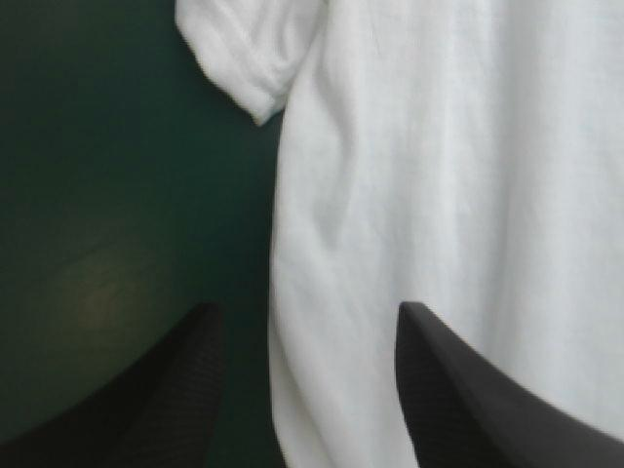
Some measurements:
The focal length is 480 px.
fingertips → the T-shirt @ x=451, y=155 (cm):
9
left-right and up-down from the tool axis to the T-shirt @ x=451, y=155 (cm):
5 to the right, then 3 up
